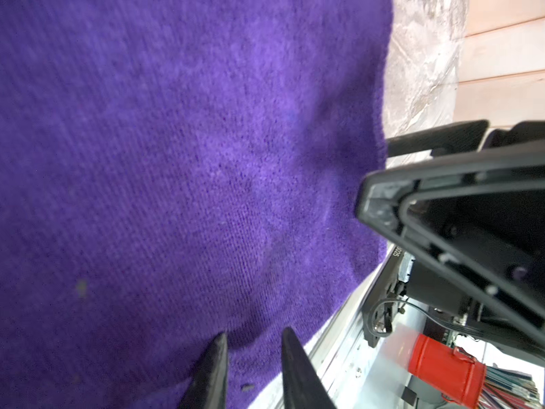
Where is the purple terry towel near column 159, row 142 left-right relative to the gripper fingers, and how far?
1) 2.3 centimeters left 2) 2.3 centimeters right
1
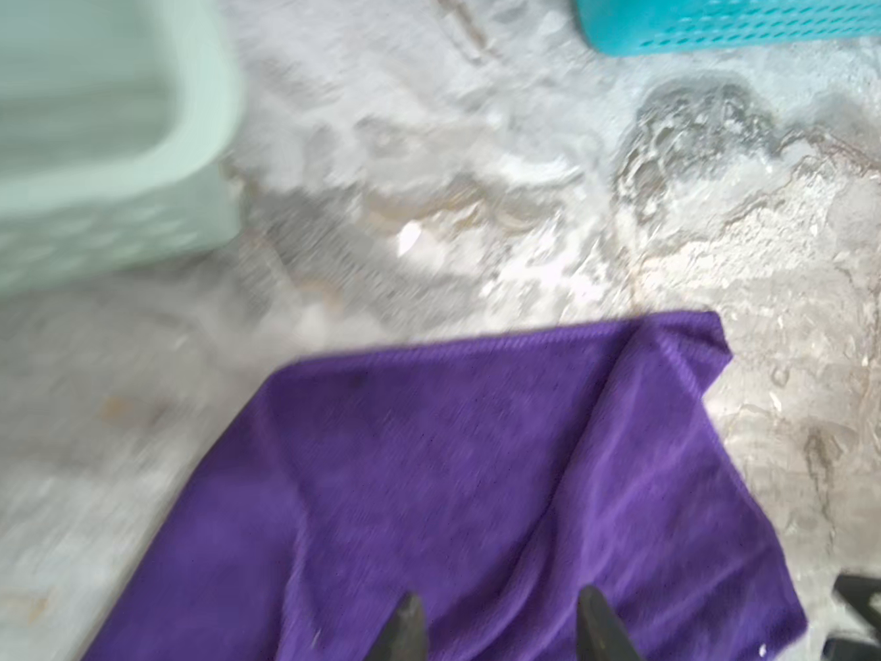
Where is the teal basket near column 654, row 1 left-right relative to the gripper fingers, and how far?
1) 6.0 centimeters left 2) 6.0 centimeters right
2
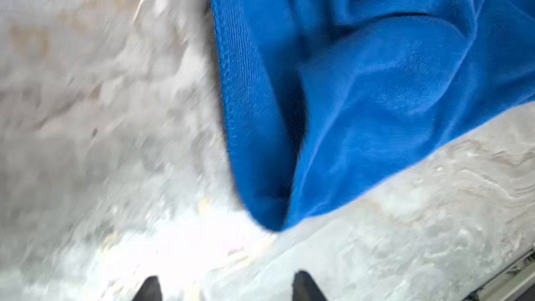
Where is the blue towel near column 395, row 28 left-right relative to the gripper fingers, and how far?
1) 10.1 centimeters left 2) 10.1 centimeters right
2
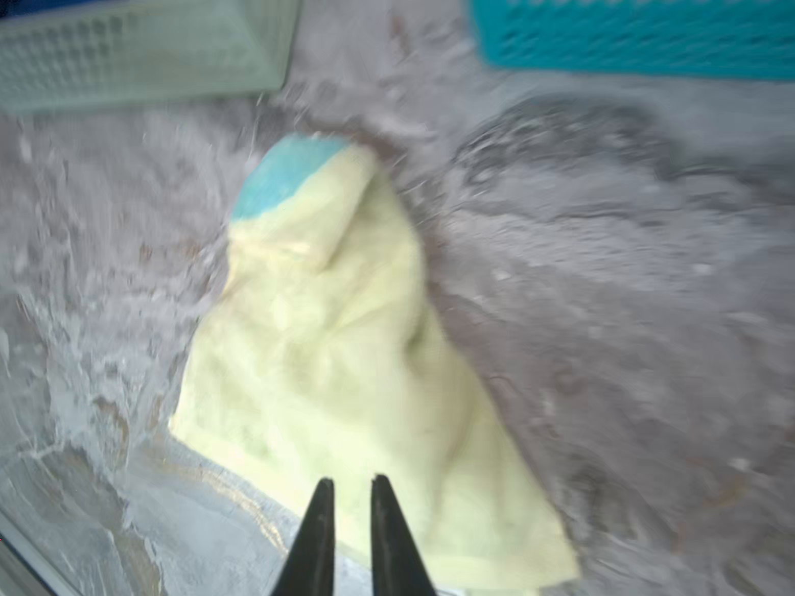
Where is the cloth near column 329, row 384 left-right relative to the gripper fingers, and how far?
1.1 centimeters left.
